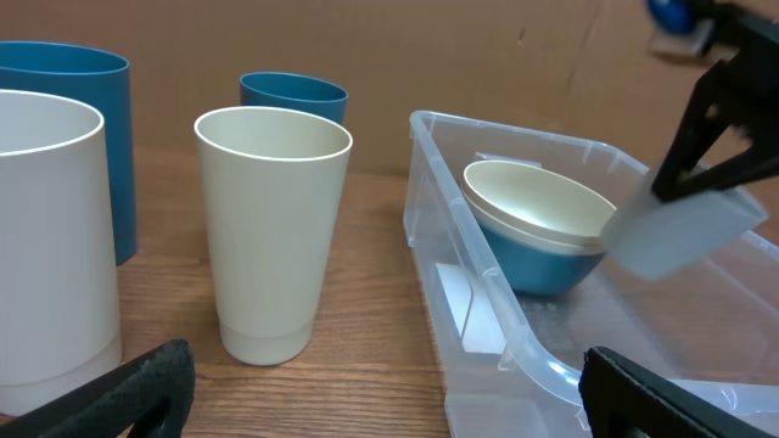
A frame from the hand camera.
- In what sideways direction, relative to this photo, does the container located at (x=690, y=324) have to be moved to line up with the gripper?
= left
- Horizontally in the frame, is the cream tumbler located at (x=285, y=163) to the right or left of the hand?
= left
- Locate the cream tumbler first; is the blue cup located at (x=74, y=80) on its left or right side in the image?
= left
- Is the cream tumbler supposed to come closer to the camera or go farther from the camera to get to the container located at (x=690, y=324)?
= farther
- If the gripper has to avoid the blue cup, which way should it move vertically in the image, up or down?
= down
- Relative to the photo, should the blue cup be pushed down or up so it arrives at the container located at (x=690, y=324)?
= down
